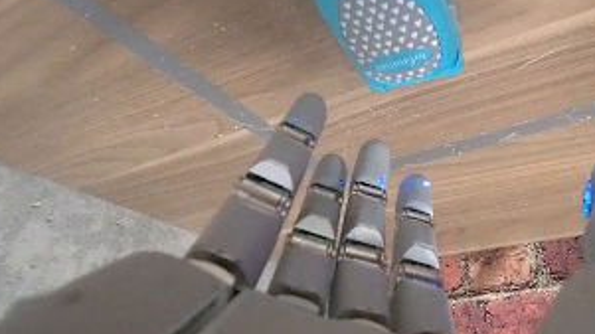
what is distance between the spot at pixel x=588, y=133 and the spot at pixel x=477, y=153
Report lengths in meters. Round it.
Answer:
0.08 metres
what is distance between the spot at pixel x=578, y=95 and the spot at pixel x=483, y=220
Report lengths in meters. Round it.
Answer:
0.21 metres
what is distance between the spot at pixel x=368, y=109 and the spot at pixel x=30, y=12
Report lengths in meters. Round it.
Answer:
0.18 metres
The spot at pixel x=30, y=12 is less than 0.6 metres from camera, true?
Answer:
Yep
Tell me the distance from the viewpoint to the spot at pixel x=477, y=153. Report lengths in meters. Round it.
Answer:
0.33 metres
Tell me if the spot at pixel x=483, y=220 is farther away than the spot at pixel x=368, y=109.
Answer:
Yep
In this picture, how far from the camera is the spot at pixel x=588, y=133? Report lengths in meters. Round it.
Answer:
0.28 metres
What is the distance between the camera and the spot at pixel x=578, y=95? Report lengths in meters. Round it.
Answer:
0.25 metres
